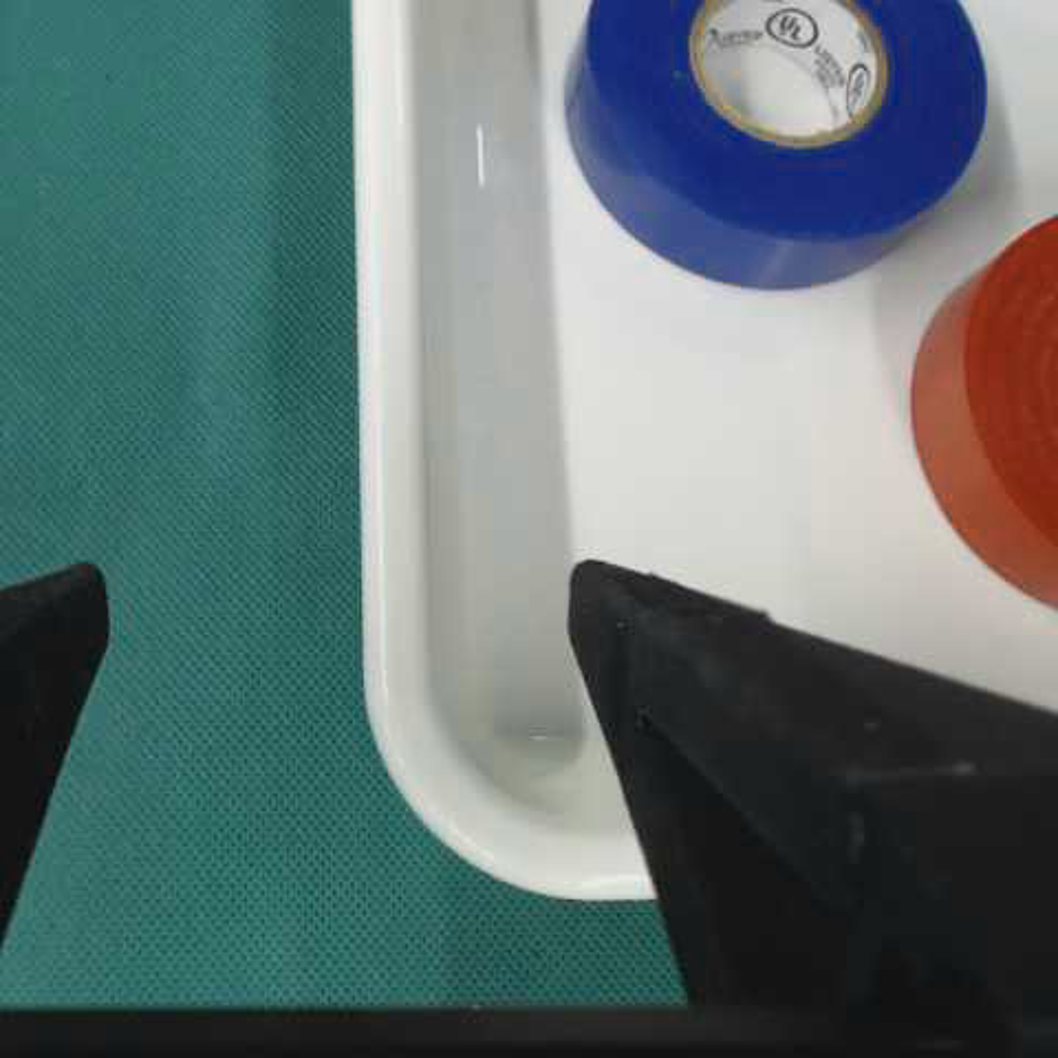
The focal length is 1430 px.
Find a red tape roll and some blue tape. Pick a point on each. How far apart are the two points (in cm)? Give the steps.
Red tape roll: at (986, 364), depth ~ 24.4 cm
Blue tape: at (746, 210), depth ~ 24.9 cm
Difference across the image ~ 4.8 cm
Depth difference = 24.9 - 24.4 = 0.5 cm
Distance = sqrt(difference across the image**2 + depth difference**2) = sqrt(4.8**2 + 0.5**2) = 4.8 cm
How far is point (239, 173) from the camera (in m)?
0.266
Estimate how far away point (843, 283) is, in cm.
26.9
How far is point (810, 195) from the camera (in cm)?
25.1
